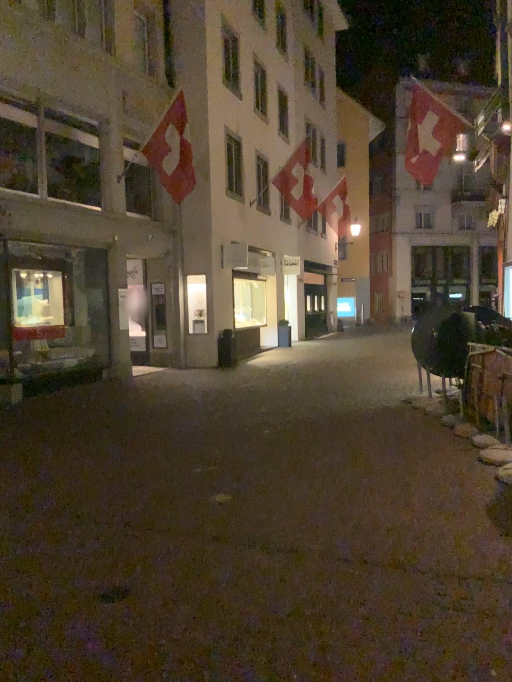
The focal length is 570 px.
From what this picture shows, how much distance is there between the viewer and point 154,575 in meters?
3.21

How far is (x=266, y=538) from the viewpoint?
3551mm

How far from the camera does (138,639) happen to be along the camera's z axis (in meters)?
2.63

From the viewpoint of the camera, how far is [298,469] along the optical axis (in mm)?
4852

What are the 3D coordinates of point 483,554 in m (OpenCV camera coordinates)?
(1.23, 1.19, 3.06)

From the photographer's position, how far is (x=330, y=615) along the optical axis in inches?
105

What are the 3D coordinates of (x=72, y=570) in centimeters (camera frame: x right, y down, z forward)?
(-108, 140, 337)

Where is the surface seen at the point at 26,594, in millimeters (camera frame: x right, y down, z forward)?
(-1259, 1439, 3141)

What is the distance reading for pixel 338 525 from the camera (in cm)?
364

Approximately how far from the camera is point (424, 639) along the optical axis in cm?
241

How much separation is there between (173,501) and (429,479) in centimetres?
195

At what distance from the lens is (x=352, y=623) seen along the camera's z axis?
258 cm

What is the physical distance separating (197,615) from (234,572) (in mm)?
412

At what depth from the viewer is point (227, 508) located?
4105 millimetres
